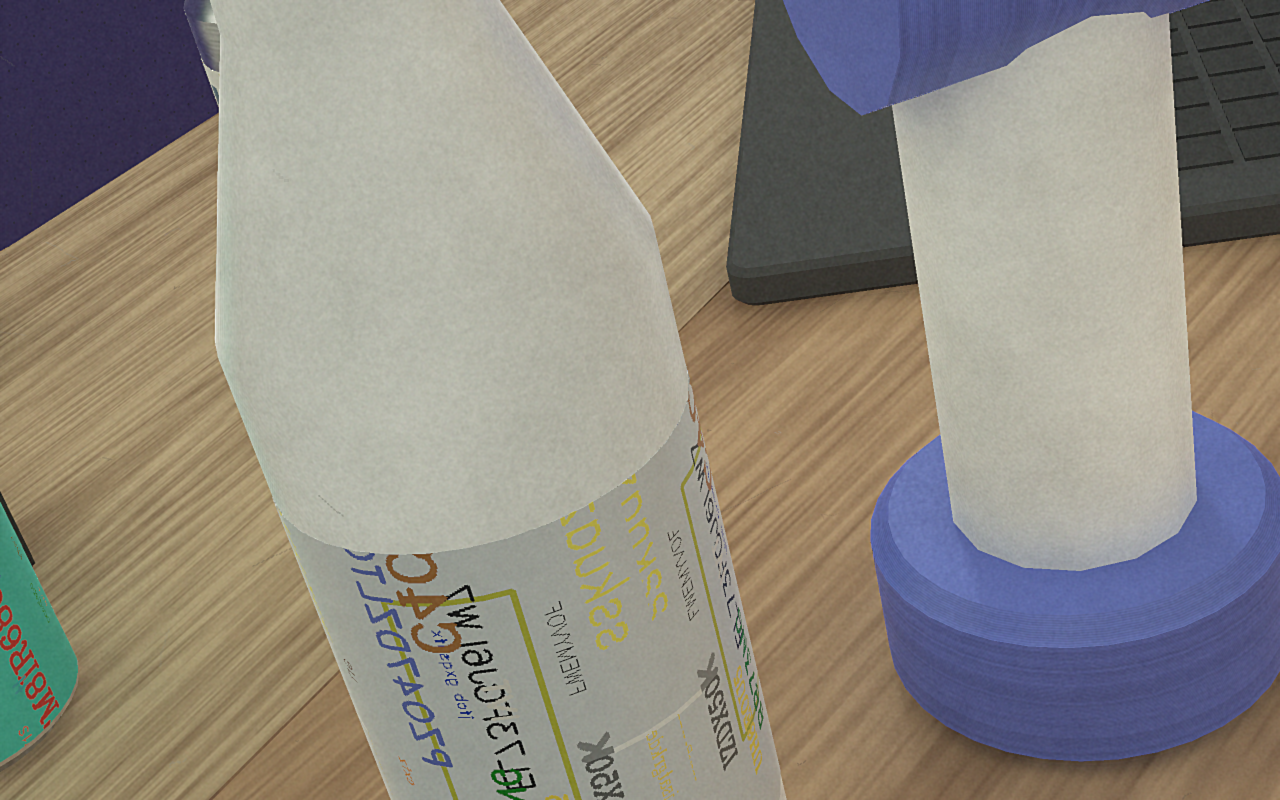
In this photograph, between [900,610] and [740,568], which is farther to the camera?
[740,568]

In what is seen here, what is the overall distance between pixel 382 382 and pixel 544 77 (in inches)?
1.71

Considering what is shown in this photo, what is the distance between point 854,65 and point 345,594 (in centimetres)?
11.2

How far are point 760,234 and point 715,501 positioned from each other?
10.13 inches

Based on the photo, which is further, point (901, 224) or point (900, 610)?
point (901, 224)

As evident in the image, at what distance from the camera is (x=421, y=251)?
210mm

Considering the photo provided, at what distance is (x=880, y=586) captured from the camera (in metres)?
0.34

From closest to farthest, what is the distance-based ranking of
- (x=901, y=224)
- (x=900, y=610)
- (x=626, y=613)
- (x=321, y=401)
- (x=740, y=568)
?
(x=321, y=401) < (x=626, y=613) < (x=900, y=610) < (x=740, y=568) < (x=901, y=224)

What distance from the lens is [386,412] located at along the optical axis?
8.44 inches

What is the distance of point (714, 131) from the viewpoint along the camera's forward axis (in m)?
0.60

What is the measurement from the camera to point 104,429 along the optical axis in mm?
513

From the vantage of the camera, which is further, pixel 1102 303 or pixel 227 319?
pixel 1102 303

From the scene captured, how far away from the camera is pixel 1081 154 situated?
27.8 centimetres

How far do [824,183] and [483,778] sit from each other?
0.31m

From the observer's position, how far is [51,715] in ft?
1.29

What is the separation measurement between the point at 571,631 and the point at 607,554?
0.038 feet

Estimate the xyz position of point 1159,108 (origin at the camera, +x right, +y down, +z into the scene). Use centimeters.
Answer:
(8.2, -4.6, 28.3)

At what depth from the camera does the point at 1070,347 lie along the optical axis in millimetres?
295

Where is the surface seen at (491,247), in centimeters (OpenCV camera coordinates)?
(-1.8, -1.8, 21.2)

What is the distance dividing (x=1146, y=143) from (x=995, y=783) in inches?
4.77

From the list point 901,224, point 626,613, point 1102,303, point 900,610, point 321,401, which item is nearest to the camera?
point 321,401

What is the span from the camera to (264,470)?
0.24 meters

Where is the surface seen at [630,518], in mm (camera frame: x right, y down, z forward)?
(-1, 15, 233)
